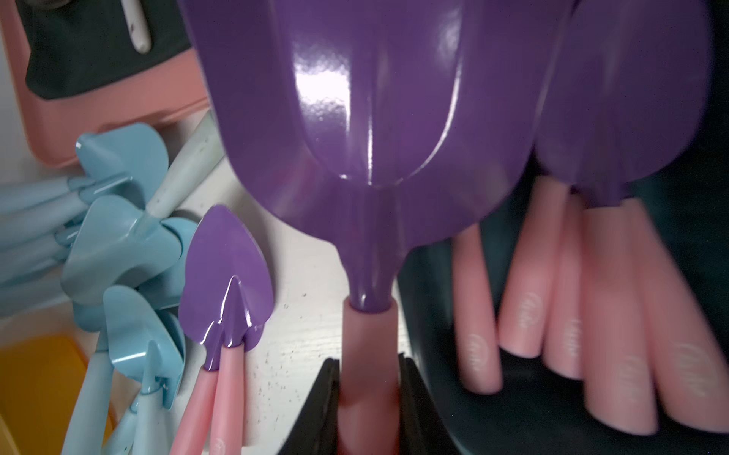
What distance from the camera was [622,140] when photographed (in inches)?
5.06

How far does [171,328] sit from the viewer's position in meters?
0.228

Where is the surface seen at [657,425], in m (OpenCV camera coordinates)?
(0.138, 0.089, 0.121)

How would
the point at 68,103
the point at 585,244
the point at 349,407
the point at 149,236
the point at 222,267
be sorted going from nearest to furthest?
1. the point at 349,407
2. the point at 585,244
3. the point at 222,267
4. the point at 149,236
5. the point at 68,103

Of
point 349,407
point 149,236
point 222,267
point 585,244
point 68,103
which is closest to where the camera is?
point 349,407

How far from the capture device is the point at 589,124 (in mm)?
130

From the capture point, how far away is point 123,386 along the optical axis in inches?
10.32

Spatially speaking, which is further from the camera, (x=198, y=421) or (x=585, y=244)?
(x=198, y=421)

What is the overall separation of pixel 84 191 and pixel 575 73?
1.185 feet

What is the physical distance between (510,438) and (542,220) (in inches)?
4.31

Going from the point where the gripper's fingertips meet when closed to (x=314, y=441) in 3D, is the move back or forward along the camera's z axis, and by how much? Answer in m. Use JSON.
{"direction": "back", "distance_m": 0.035}

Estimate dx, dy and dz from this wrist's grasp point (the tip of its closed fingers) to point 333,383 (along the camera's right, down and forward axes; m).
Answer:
(-0.011, -0.005, -0.016)

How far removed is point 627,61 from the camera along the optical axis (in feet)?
0.389

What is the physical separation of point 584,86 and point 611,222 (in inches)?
2.62

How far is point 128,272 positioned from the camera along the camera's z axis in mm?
226

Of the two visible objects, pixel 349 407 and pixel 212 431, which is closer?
pixel 349 407

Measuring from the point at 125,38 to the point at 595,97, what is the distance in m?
0.351

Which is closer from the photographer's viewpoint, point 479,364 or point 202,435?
point 479,364

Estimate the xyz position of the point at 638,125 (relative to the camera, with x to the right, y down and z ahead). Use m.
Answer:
(0.134, -0.046, 0.125)

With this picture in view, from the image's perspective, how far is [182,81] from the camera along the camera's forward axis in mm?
218

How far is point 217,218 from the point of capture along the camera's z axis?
18.9 cm

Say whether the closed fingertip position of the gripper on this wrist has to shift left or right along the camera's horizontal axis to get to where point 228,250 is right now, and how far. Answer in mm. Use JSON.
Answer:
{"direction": "left", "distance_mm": 107}

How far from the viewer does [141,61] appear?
219mm

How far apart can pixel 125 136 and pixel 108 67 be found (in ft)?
0.248

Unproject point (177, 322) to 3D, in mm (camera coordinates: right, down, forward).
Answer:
(-169, 81, 228)

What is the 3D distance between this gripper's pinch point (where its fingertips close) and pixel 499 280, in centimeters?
12.0
